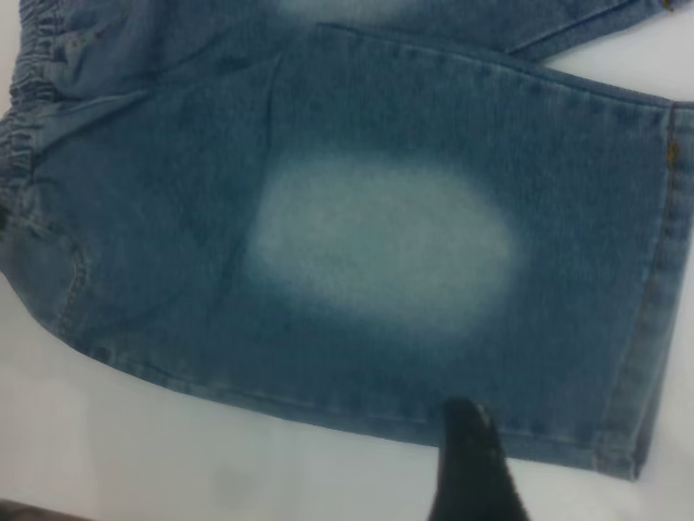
I want to know how far point [524, 38] is from the camera.
a. 75.7 cm
b. 8.6 cm
c. 36.7 cm
d. 17.8 cm

c.

How far from the counter at [217, 456] is point [656, 167]?
a. 19.2 cm
b. 29.5 cm

b.

Looking at this photo, what's the depth of the leg at [381, 240]?
a. 37.9 cm
b. 22.8 cm

a.

What's the camera's distance to the counter at [217, 456]?
a. 4.2 cm
b. 40.7 cm
c. 9.0 cm
d. 19.1 cm

b.

